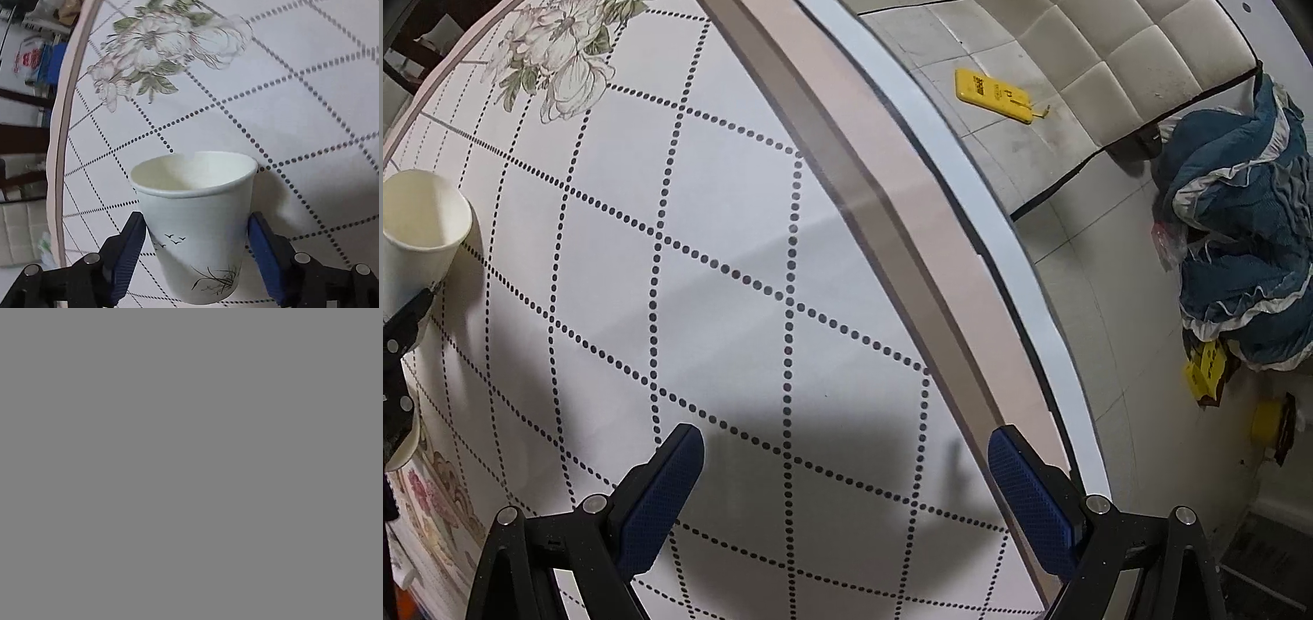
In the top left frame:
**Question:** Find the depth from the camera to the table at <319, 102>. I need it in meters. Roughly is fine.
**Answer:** 0.14 m

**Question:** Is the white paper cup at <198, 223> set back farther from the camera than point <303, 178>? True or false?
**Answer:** False

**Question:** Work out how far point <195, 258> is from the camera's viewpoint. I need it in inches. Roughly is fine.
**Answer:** 4 in

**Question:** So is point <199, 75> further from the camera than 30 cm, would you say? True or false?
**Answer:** False

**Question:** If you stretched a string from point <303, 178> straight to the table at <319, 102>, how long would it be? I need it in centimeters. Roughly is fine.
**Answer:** 6 cm

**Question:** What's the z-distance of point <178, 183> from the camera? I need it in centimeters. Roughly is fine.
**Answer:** 15 cm

